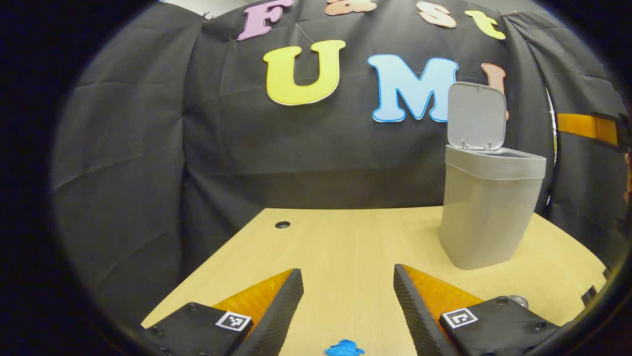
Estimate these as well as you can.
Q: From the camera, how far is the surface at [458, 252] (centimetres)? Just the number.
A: 34.0
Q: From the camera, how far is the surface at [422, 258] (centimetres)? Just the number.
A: 40.7
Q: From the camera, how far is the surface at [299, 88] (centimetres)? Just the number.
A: 71.3
